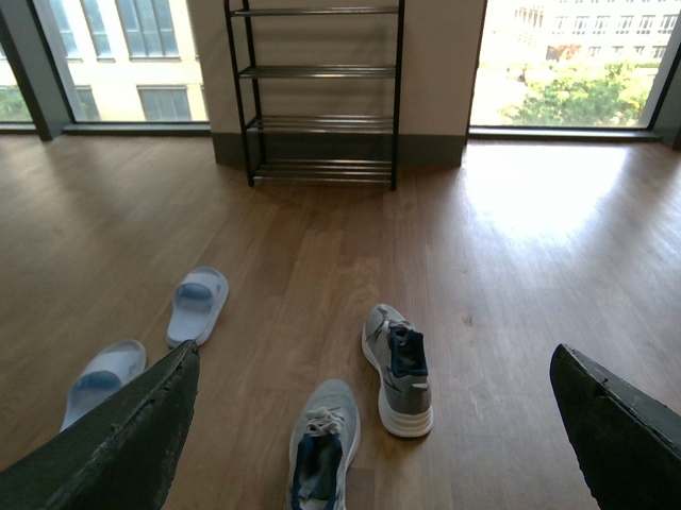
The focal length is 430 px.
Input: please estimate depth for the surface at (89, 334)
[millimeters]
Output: 861 mm
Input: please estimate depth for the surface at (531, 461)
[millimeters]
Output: 619 mm
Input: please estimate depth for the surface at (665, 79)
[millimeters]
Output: 1703 mm
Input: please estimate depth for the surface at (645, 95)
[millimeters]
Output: 1842 mm
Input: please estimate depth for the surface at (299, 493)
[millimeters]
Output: 518 mm
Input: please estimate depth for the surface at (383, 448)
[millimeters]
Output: 644 mm
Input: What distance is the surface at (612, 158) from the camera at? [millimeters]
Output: 1645 mm
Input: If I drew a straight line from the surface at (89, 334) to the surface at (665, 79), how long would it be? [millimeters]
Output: 2201 mm
